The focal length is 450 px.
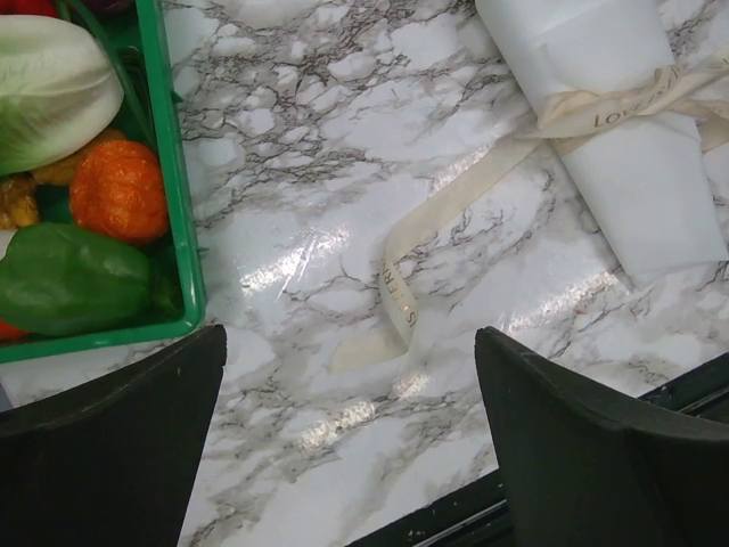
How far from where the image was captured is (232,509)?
1.246ft

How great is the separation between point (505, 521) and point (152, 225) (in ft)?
1.25

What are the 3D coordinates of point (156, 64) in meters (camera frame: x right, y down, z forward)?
(-0.150, -0.152, 0.314)

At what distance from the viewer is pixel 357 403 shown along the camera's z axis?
381 mm

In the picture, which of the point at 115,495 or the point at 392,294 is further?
the point at 392,294

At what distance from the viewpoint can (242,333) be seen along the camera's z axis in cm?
37.8

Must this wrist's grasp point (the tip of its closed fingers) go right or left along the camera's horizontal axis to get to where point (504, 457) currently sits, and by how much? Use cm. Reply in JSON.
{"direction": "right", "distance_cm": 4.3}

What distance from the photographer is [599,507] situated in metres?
0.07

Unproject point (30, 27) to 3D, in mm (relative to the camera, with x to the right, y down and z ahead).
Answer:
(-216, -161, 284)

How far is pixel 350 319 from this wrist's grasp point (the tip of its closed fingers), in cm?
23.1

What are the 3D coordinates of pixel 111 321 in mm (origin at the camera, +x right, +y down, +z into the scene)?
(-178, 30, 307)

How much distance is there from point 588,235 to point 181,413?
0.37 meters

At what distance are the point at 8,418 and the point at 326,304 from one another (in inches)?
11.95

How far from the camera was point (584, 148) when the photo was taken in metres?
0.35

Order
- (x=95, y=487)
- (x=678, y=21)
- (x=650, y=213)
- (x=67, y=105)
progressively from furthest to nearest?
(x=678, y=21) > (x=650, y=213) > (x=67, y=105) > (x=95, y=487)

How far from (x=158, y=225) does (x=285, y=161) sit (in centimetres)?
11.5

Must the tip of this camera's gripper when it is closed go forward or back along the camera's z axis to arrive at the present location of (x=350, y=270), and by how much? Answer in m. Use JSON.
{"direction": "forward", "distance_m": 0.230}

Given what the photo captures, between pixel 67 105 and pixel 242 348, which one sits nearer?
pixel 67 105

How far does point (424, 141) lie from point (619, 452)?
0.35 m

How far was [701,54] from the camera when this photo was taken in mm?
385

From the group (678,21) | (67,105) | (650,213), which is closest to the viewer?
(67,105)

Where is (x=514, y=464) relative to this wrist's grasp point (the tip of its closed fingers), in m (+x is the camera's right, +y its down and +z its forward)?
(0.043, 0.028, -0.038)

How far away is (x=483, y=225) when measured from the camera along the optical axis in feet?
1.25

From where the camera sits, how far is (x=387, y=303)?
37.1 centimetres

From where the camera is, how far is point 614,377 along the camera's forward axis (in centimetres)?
38.9

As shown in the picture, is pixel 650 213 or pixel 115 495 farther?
pixel 650 213

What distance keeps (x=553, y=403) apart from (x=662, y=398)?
1.294ft
